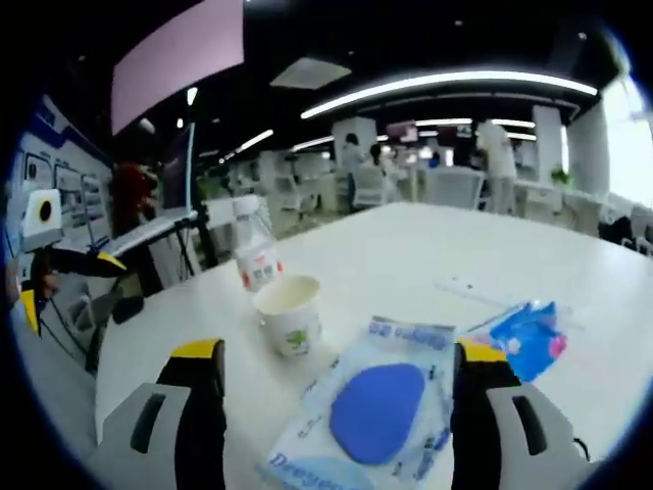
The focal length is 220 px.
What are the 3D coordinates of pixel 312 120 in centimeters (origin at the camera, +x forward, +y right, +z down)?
(517.1, -66.9, -350.9)

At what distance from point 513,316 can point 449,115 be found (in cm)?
596.4

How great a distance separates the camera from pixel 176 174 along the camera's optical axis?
1.601 feet

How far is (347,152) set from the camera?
338.9cm

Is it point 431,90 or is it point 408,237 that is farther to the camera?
point 431,90

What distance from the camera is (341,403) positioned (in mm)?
154

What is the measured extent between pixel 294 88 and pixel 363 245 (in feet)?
12.640

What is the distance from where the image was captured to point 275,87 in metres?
2.856

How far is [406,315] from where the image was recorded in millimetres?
276

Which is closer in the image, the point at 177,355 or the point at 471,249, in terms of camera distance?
the point at 177,355

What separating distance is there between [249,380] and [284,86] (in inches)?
156.02

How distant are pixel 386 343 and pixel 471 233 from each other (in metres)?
0.472

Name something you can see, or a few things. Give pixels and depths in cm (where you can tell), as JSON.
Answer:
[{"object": "wipes pack", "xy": [378, 403], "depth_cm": 15.0}, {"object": "thin white strip", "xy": [474, 294], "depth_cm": 28.7}, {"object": "small packet", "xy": [531, 332]}, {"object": "cup", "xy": [289, 314], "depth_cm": 18.7}, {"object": "table", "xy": [430, 245], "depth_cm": 48.7}]

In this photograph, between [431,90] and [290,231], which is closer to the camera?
[290,231]

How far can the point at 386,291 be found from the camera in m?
0.337

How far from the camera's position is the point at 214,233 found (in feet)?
5.949

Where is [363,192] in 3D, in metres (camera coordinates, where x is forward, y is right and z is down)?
(2.878, 0.364, -0.774)

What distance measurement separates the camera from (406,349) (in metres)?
0.205
